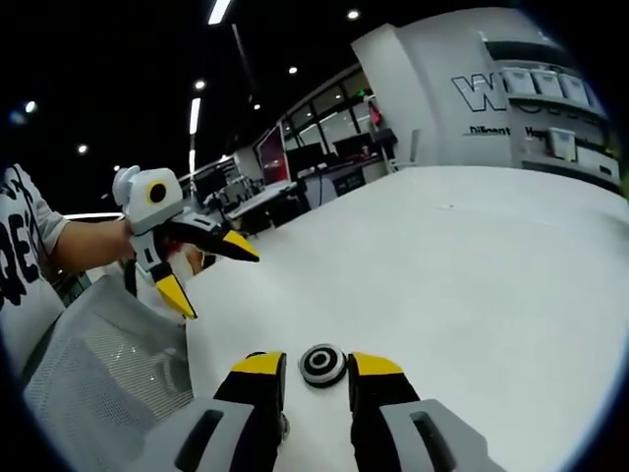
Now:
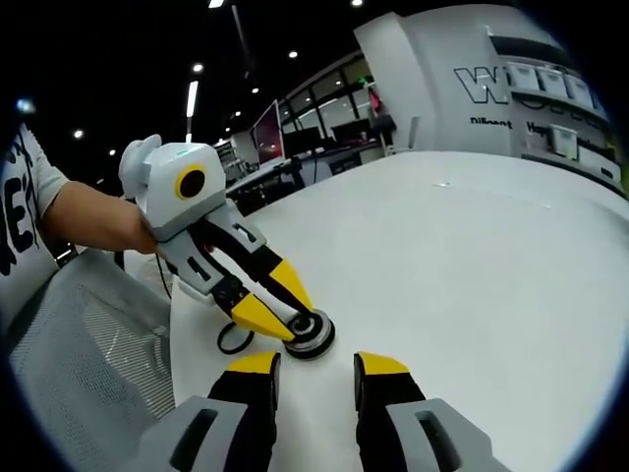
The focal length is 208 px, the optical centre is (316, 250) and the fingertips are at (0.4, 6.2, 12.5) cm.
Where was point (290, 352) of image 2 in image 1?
[306, 380]
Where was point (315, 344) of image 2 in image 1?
[330, 376]
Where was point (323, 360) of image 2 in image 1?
[337, 390]
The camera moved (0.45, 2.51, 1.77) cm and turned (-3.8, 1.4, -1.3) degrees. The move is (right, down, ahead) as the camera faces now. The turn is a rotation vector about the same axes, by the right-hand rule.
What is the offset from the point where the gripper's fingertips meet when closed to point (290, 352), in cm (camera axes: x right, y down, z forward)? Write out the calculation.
In image 1: (306, 380)
Lens distortion: too large to triangulate
Estimated depth ~ 14.9 cm
Right of the camera ~ -2.0 cm
Down from the camera ~ 8.0 cm
From the fingertips = (right, down, depth) - fingertips = (-2.0, 8.0, 14.9) - (0.4, 6.2, 12.5) = (-2.4, 1.8, 2.4) cm
Would the fingertips close on that exact spot? no
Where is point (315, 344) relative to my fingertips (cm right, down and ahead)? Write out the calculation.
In image 1: (330, 376)
Lens distortion: too large to triangulate
Estimated depth ~ 14.1 cm
Right of the camera ~ -0.1 cm
Down from the camera ~ 6.8 cm
From the fingertips = (right, down, depth) - fingertips = (-0.1, 6.8, 14.1) - (0.4, 6.2, 12.5) = (-0.5, 0.6, 1.6) cm
Would the fingertips close on that exact spot? no
